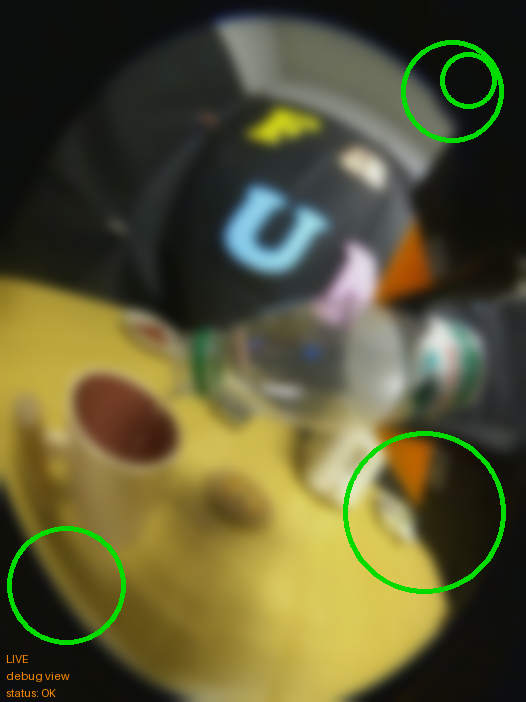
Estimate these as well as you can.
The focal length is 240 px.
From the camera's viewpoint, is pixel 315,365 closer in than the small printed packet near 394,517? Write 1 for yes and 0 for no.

1

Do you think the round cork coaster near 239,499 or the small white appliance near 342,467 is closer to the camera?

the round cork coaster

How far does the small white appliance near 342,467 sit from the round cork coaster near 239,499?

0.191 meters

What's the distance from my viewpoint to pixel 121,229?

0.720 meters

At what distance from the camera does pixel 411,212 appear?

0.662 meters

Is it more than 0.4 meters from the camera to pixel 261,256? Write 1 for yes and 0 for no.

1

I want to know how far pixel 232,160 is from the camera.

0.766 meters

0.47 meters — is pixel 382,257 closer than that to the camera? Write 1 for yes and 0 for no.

0

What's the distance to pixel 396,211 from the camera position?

0.673 meters

